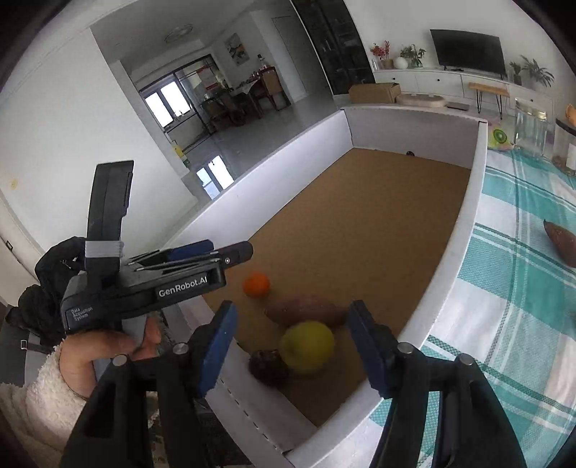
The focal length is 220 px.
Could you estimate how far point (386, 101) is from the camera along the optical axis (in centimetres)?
203.1

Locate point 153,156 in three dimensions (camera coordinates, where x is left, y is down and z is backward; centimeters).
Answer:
(113.2, -75.3, -144.7)

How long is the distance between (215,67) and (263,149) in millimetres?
3669

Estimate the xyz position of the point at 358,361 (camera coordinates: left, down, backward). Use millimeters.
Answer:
(-62, 106, -180)

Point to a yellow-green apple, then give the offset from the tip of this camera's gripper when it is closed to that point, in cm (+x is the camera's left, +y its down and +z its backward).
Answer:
(307,346), offset (-1.3, 4.8, -4.8)

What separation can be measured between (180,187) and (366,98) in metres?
2.37

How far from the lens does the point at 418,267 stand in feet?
0.71

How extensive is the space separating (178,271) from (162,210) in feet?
6.39

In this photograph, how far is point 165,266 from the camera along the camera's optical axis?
0.13 metres

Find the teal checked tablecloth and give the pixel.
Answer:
[522, 273]

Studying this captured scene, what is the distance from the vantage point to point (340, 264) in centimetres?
26.3

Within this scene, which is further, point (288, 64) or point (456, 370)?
point (288, 64)

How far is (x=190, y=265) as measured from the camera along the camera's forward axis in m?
0.13

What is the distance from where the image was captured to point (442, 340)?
163mm

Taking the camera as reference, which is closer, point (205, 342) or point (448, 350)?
point (205, 342)

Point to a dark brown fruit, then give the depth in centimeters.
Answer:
(268,363), 18.7 centimeters

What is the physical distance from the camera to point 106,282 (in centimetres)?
9.9

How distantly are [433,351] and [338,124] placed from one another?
1.400ft

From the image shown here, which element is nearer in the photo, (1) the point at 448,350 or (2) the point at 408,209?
(1) the point at 448,350

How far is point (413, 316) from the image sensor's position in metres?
0.10
